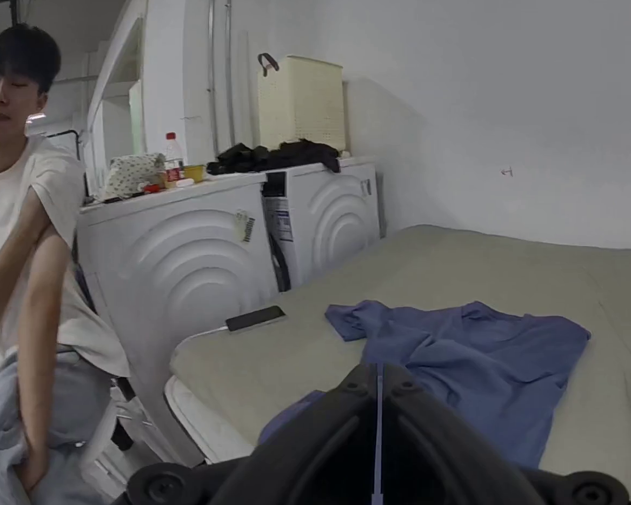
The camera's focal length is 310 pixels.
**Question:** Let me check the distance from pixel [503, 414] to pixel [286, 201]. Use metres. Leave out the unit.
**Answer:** 0.870

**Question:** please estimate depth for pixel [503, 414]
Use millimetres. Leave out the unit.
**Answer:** 327

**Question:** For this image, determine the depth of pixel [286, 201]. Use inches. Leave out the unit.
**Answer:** 40.2

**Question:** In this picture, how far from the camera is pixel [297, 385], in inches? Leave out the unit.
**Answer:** 20.1

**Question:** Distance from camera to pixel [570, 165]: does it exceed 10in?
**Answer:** Yes.

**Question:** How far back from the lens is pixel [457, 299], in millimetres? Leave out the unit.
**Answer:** 690

